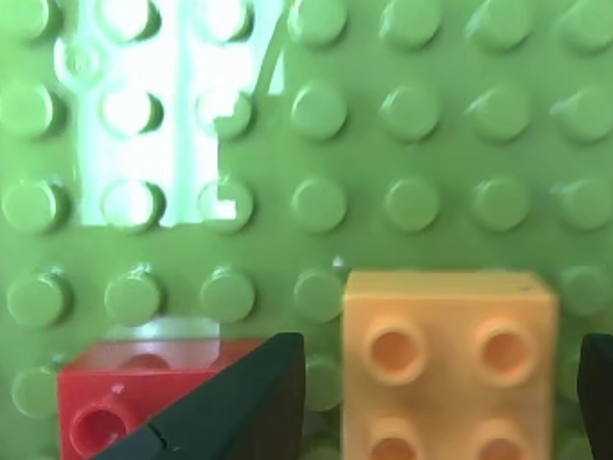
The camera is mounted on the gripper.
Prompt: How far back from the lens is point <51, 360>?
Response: 5.2 in

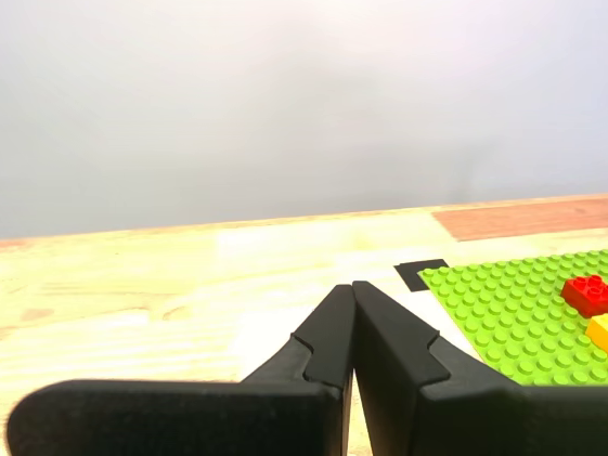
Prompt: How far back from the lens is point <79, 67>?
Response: 33.8 in

